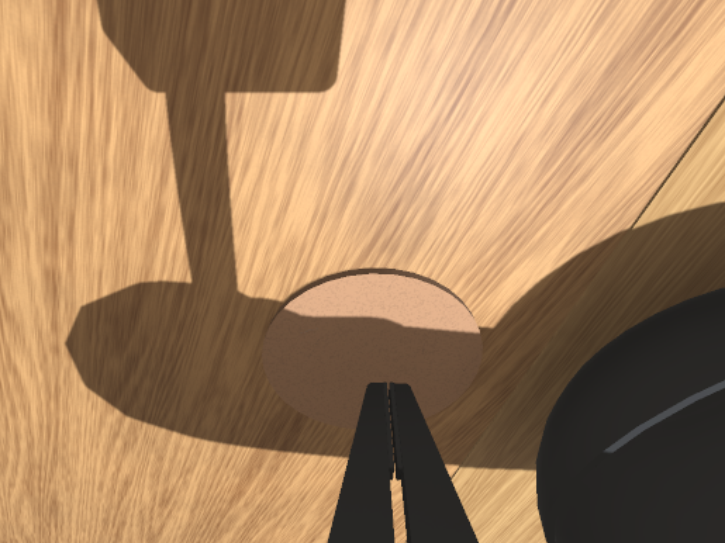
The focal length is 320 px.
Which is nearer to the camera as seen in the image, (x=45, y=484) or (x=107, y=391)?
(x=107, y=391)

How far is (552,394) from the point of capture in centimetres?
16.0

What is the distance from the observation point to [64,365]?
0.143 metres

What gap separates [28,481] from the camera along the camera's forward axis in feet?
0.635

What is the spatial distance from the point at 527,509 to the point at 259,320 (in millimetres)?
224

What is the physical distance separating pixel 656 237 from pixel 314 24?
13.1cm

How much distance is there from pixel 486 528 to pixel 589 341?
0.179 meters

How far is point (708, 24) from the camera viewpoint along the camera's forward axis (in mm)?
80

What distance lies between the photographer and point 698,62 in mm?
85

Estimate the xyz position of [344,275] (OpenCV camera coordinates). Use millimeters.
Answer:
(-7, 1, 117)

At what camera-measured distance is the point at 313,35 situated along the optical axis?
0.079 metres

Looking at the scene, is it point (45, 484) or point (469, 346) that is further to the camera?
point (45, 484)

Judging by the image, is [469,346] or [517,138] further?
[469,346]

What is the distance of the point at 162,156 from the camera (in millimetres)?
95

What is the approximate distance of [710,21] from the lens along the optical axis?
0.262ft

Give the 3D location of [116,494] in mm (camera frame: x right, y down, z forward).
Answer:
(-149, 134, 204)

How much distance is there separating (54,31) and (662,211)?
187 millimetres
